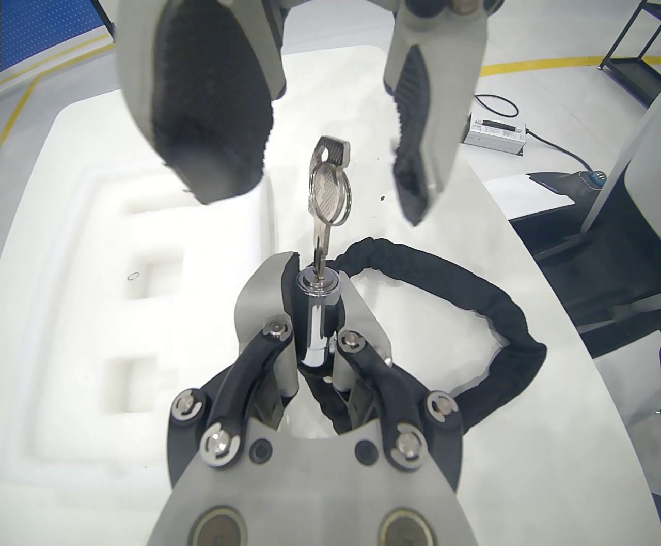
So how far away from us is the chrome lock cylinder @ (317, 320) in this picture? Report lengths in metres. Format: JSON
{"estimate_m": 0.103}
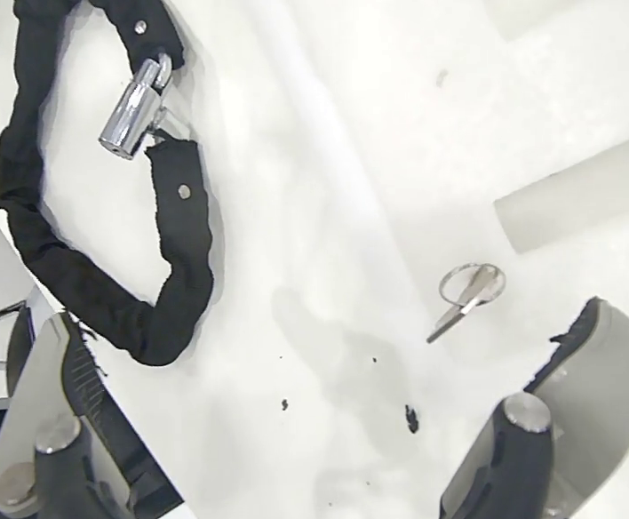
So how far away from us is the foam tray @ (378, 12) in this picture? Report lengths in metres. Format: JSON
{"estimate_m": 0.165}
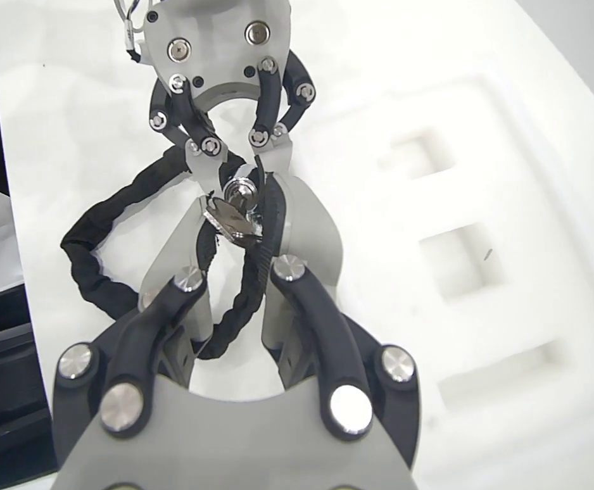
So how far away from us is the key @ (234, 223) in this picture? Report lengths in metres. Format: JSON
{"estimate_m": 0.117}
